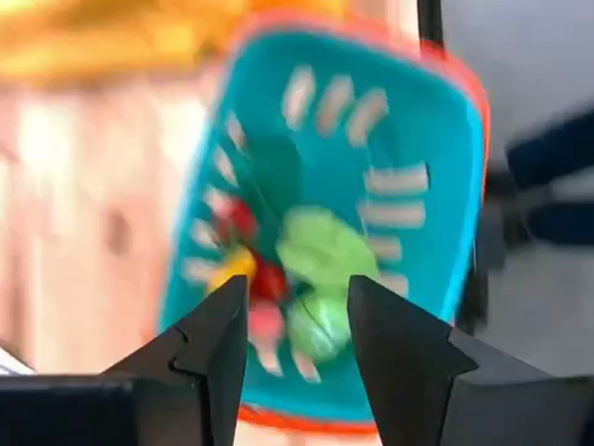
range to the spot at (209, 175)	0.2 metres
the spot at (489, 83) range from camera	1.4 metres
camera depth of the spot at (78, 112)	0.3 metres
further back: the spot at (433, 244) or the spot at (574, 345)	the spot at (574, 345)
